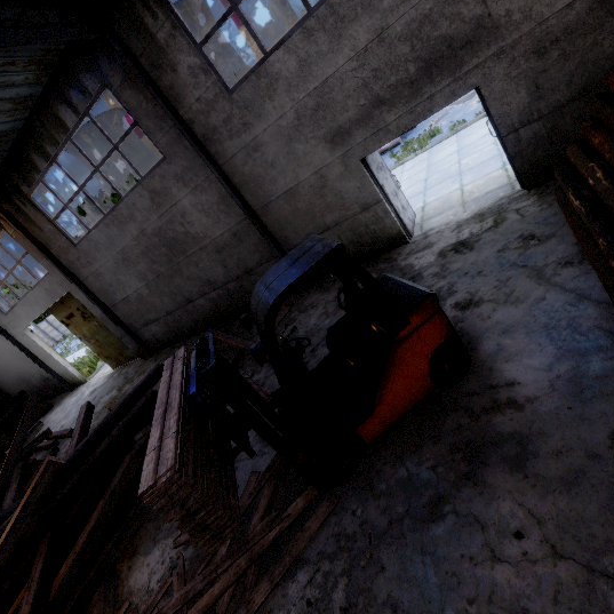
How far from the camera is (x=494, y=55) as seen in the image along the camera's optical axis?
232 inches

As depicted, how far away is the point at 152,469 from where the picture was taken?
3298 millimetres

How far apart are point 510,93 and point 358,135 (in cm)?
263

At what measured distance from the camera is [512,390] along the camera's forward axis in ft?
13.9

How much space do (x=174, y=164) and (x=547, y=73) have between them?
25.4ft

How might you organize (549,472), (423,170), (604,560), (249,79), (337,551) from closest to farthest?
(604,560)
(549,472)
(337,551)
(249,79)
(423,170)

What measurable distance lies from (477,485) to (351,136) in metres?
6.31

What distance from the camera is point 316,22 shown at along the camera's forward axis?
20.3 feet

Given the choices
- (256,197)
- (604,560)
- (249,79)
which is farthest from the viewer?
(256,197)

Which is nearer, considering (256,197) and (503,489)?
(503,489)

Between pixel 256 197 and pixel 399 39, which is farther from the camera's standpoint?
pixel 256 197

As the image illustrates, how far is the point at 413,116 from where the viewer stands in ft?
22.1

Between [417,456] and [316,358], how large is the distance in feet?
10.1

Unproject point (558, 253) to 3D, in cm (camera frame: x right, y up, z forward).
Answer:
(357, 79, 538)

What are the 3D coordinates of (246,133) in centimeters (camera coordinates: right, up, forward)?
(-135, 386, 779)

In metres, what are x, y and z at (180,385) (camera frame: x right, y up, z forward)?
(-1.54, -0.94, 4.41)

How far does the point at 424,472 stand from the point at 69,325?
16400mm

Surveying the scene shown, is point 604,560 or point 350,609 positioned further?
point 350,609

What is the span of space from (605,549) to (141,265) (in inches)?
467

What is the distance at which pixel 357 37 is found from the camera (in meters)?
6.18

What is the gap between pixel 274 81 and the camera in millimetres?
6976

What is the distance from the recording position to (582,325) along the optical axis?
4.31 m

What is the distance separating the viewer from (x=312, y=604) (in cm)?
380
